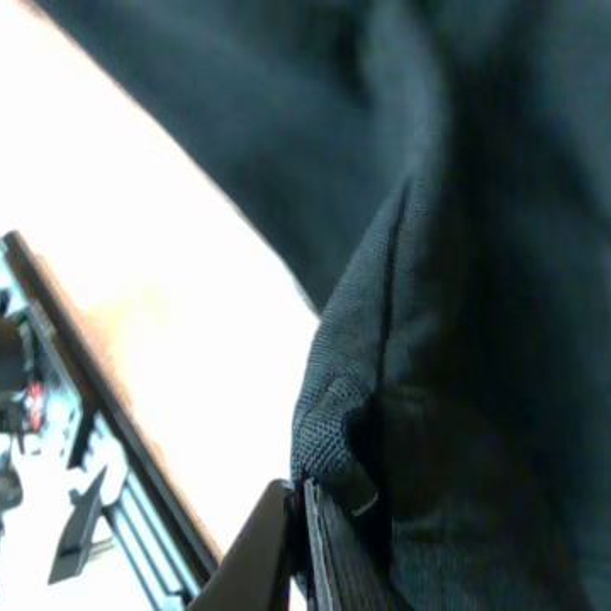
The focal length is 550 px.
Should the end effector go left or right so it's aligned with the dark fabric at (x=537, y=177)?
Right for the dark fabric at (x=537, y=177).
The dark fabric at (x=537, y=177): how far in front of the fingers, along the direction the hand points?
Roughly 0.101 meters.
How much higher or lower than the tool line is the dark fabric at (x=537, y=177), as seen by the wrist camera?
Jog 0.036 meters up.
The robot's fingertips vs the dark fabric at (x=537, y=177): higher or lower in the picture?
The robot's fingertips are lower in the picture.
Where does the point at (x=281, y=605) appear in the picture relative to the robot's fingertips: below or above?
In the picture, the point at (x=281, y=605) is below the robot's fingertips.
